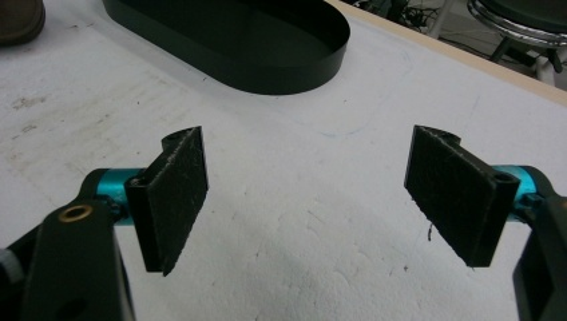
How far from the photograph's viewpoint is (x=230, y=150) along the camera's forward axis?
211 mm

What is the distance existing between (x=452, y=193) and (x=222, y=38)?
283 millimetres

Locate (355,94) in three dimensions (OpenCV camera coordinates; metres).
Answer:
(0.066, -0.060, 0.266)

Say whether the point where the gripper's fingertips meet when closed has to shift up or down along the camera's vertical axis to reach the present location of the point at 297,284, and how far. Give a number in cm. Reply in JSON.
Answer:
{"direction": "down", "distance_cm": 6.1}

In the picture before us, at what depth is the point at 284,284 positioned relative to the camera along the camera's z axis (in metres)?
0.16

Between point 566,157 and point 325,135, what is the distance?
20.3 cm

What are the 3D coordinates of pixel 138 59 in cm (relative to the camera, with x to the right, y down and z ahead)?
(-13.5, -9.4, 27.0)

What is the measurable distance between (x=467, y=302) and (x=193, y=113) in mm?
221

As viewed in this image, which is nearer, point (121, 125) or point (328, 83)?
point (121, 125)

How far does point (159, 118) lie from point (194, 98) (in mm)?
34

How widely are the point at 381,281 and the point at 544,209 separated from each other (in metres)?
0.11

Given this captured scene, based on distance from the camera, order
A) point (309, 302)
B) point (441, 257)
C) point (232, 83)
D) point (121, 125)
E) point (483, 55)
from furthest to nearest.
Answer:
point (483, 55) → point (232, 83) → point (121, 125) → point (441, 257) → point (309, 302)

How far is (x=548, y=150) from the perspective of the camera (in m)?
0.24

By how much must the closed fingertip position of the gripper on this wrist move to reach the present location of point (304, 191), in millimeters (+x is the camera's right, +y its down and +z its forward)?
(5, 15, 82)

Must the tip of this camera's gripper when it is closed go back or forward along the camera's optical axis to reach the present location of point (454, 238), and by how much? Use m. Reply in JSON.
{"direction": "back", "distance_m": 0.025}

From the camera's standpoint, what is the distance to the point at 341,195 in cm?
19.6

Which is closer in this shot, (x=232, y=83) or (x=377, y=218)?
(x=377, y=218)

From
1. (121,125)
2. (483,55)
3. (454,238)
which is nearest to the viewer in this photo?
(454,238)

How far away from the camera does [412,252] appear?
17.5 centimetres

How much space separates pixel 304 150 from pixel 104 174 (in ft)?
0.49

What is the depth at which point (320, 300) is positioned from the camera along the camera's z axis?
153 mm

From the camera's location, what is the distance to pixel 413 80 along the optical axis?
0.29m

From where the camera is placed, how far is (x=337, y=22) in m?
0.30

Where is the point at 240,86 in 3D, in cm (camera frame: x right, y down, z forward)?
(-3.7, -6.4, 25.2)

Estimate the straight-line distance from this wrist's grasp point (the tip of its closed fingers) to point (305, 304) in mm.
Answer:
79

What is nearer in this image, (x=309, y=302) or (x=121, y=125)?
(x=309, y=302)

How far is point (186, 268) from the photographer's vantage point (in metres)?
0.16
